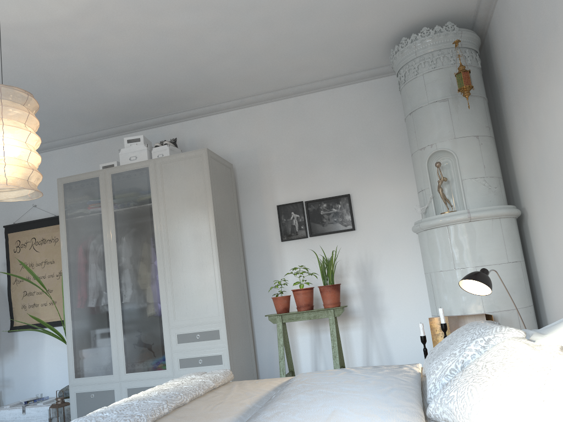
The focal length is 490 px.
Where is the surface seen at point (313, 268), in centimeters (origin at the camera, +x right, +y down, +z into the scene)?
(29, 44, 440)

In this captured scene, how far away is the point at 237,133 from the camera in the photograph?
4734 millimetres

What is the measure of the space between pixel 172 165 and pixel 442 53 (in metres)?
2.27

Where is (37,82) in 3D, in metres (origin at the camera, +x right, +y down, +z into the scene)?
(-1.94, -1.09, 3.87)

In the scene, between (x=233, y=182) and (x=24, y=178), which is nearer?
(x=24, y=178)

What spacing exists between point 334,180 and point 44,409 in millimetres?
3370

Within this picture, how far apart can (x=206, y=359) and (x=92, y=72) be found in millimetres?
2415

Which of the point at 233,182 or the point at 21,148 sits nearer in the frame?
the point at 21,148

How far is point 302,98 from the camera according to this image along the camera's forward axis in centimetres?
461

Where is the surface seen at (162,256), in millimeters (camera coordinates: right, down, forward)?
(-969, 296, 3967)

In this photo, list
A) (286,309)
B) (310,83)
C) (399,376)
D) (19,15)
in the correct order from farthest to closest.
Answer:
(310,83) > (286,309) > (19,15) > (399,376)

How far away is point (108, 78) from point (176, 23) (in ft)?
3.17

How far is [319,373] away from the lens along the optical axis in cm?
196

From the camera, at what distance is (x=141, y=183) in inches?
287

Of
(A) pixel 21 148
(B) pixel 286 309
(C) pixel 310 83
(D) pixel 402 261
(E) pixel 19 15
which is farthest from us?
(C) pixel 310 83

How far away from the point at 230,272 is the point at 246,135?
1415 millimetres

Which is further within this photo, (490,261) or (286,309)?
(286,309)

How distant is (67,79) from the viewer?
12.7 ft

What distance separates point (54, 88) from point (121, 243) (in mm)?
3247

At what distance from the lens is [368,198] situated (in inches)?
171

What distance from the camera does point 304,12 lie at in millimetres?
3364

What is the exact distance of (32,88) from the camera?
3.96 m

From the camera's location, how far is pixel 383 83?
4.43 metres
